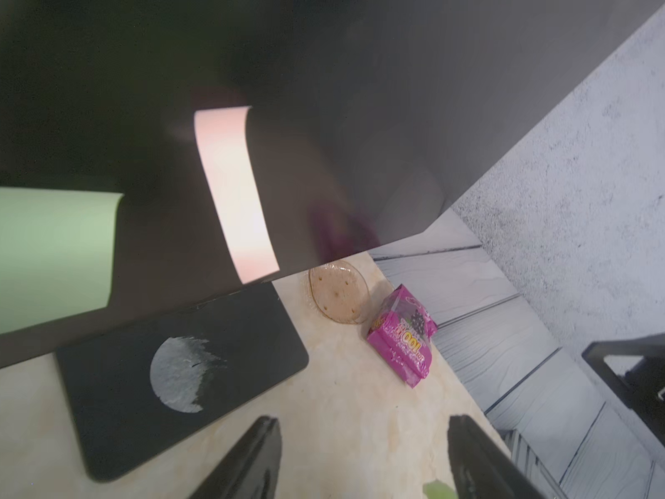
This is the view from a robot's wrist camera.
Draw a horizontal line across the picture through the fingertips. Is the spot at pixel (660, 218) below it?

no

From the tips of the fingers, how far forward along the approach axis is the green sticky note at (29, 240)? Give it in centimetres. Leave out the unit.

3.0

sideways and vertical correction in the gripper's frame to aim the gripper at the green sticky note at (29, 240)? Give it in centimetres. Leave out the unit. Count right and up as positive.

(-11.6, 4.9)

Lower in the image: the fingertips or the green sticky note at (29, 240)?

the fingertips

